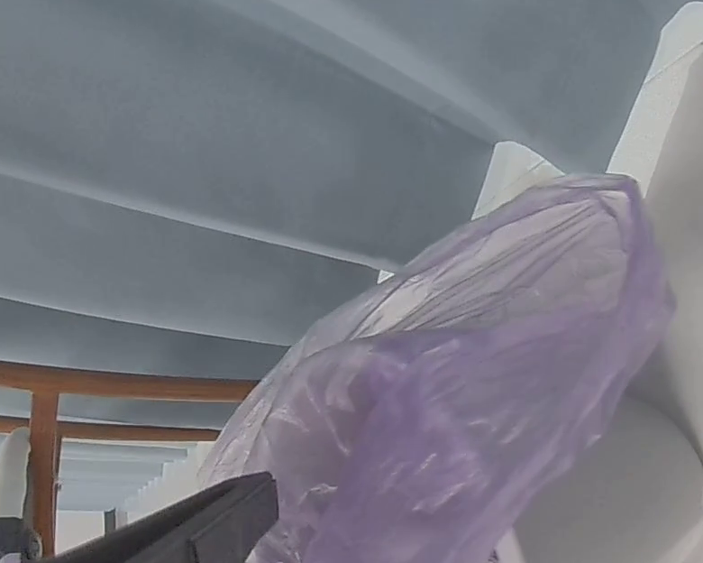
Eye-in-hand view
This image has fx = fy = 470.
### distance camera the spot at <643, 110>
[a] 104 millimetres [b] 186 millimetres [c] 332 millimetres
[c]

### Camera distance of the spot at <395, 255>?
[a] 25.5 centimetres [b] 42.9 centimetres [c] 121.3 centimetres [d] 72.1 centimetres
[b]

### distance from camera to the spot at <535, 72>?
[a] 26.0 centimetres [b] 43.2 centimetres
[a]

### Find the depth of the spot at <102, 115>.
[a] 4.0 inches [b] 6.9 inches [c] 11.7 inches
[c]

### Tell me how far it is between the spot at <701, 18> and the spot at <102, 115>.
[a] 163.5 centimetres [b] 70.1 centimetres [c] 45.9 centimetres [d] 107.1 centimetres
[c]

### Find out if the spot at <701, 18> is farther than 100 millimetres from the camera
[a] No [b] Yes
[b]

